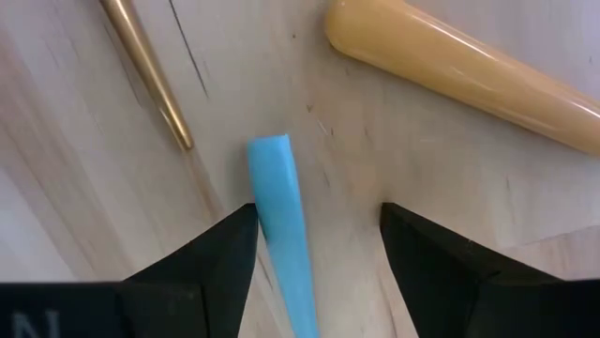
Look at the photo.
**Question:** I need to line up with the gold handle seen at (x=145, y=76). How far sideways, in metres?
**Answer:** Looks like 0.058m to the left.

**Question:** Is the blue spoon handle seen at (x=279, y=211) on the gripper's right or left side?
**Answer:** I'd say left.

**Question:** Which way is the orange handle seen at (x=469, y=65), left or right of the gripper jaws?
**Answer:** Right!

